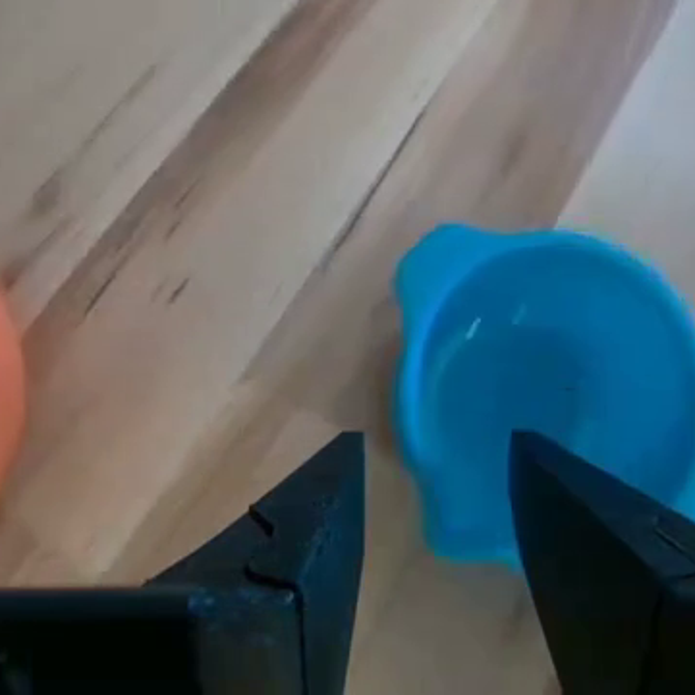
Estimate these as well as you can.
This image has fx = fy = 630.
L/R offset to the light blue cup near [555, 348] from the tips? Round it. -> right by 1 inch
